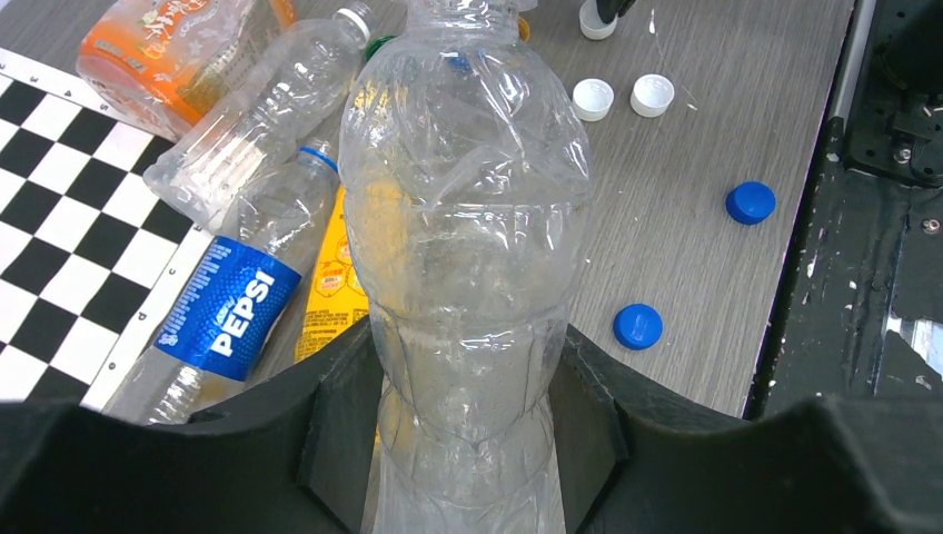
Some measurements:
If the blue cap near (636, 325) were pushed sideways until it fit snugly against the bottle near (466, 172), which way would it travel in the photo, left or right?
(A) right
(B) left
B
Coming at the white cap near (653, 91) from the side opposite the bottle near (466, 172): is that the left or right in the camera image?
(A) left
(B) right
B
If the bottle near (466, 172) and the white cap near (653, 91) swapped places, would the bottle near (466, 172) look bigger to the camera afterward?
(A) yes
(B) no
B
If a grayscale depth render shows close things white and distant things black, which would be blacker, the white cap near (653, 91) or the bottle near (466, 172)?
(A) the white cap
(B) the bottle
A
